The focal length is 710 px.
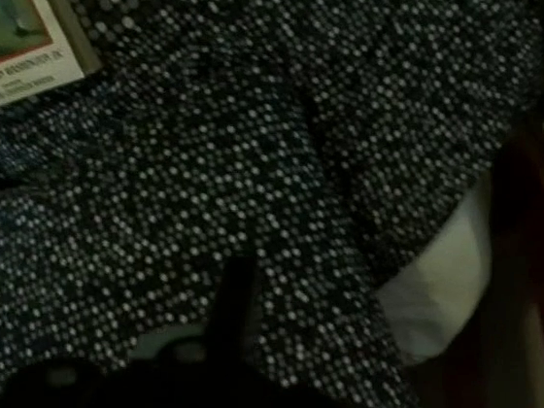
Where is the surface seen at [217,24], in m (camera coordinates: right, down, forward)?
(-0.038, -0.127, 0.509)

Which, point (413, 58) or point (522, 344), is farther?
point (522, 344)

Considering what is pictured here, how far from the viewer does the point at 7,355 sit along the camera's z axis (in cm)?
49.4

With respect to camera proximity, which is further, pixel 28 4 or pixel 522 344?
pixel 522 344

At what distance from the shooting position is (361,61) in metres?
0.526

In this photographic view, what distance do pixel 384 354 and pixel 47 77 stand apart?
314 mm

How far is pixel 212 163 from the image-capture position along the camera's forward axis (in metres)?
0.467

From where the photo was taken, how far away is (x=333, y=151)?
536 millimetres

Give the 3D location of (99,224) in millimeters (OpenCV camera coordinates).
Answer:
(-114, 14, 479)

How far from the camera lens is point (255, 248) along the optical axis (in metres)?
0.453

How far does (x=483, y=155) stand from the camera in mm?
549

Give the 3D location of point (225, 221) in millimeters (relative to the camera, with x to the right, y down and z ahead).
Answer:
(-29, 11, 457)

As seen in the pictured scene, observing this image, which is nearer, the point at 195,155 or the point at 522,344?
the point at 195,155

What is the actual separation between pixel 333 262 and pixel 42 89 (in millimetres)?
256

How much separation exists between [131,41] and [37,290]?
191mm

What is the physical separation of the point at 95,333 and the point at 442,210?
0.901ft

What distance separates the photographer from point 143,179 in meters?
0.473

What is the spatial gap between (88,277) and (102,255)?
1.7 cm

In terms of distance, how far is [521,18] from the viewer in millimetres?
559

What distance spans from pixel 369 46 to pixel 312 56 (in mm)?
44

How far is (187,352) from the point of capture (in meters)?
0.115
